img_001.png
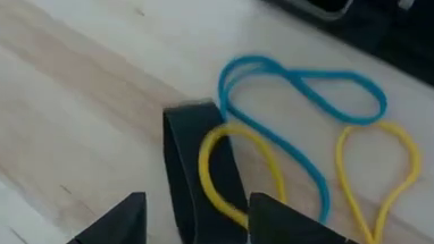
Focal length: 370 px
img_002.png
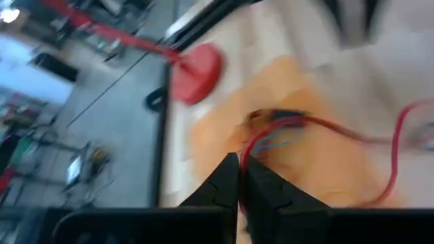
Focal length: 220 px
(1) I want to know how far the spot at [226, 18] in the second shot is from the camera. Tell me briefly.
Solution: It's 52.8 centimeters away.
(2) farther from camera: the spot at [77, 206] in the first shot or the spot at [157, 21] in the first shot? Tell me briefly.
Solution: The spot at [157, 21] in the first shot is the more distant one.
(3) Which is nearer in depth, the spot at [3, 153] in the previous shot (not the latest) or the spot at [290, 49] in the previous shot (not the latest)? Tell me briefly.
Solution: The spot at [3, 153] in the previous shot (not the latest) is the nearer one.
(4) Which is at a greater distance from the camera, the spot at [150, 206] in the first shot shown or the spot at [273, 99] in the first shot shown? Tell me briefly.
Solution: I think the spot at [273, 99] in the first shot shown.
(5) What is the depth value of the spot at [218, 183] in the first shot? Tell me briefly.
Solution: 12.2 centimeters from the camera.
